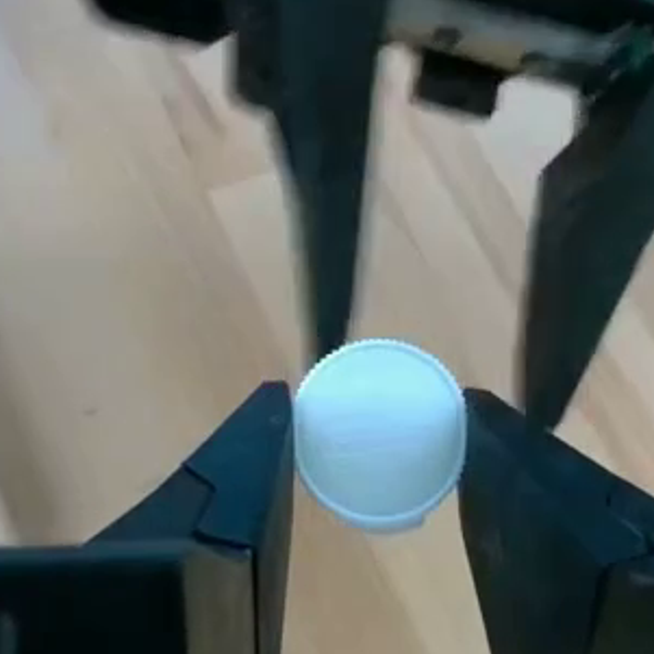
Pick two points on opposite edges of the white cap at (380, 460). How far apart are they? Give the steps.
Actual size: about 2.8 cm
Edge pixels: (380, 340), (380, 531)
Apparent size = 531 - 340 = 191 px
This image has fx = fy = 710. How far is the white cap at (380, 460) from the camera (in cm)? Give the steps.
Depth = focal length * actual size / apparent size = 710 * 2.8 / 191 = 10.4 cm
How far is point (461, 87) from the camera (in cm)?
17.1
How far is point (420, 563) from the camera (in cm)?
23.9
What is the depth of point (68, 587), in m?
0.035
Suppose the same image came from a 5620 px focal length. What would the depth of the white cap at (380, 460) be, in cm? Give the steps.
Depth = focal length * actual size / apparent size = 5620 * 2.8 / 191 = 82.4 cm
